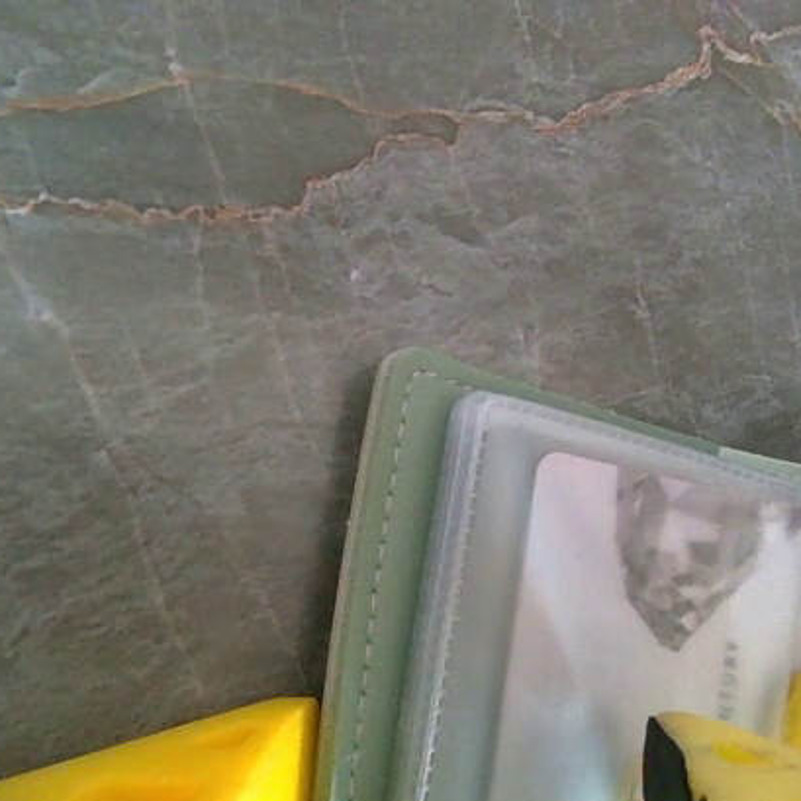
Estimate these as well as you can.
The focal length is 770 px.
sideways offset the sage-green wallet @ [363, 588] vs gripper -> Left 0.014 metres.
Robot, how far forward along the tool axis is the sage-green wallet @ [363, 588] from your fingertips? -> 0.009 metres.
